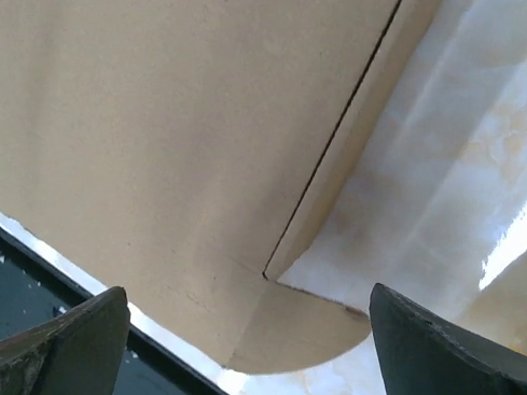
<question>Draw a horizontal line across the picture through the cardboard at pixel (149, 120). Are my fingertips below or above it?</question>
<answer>below</answer>
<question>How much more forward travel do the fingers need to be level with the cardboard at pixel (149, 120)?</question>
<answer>2.6 inches</answer>
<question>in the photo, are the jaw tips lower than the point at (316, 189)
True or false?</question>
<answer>true</answer>
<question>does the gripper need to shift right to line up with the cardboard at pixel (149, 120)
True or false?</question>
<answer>false</answer>
